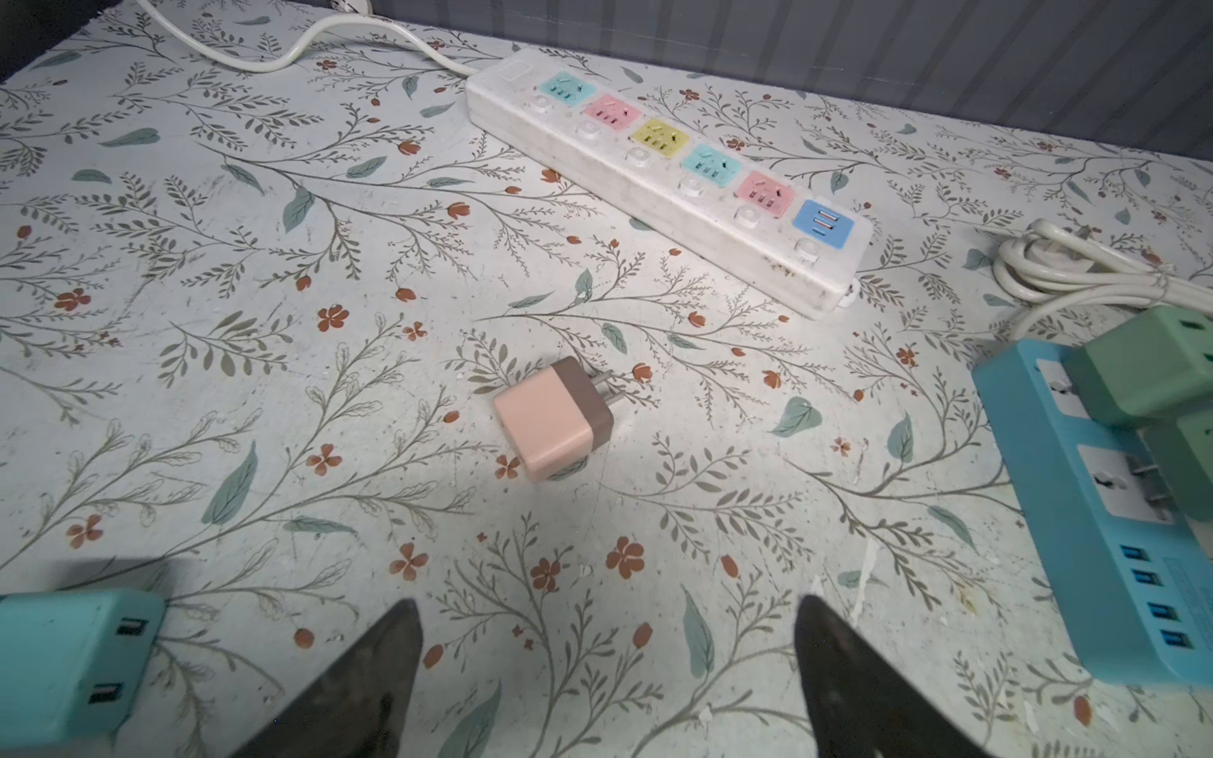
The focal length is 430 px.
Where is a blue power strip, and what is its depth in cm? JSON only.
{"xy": [1101, 551], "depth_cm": 19.0}
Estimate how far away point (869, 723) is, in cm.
6.9
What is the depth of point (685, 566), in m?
0.19
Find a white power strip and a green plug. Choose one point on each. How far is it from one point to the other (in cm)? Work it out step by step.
White power strip: at (772, 232), depth ≈ 26.8 cm
Green plug: at (1109, 369), depth ≈ 21.7 cm
Gap across the image ≈ 17.3 cm
Depth gap = 26.8 - 21.7 = 5.1 cm
Distance = √(gap across the image² + depth gap²) = √(17.3² + 5.1²) = 18.0 cm
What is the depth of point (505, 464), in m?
0.21
